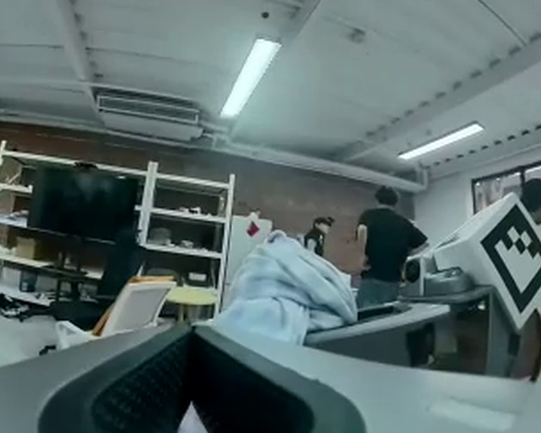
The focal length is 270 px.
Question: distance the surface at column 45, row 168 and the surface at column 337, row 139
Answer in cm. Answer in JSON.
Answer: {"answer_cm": 435.3}

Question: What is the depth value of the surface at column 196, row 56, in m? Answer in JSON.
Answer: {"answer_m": 2.488}

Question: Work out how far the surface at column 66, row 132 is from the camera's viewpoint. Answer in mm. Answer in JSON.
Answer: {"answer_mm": 3212}

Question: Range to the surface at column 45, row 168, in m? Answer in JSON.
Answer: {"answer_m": 2.400}

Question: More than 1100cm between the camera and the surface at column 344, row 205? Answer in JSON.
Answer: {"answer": false}

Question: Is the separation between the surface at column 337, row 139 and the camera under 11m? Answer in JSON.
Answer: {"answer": true}

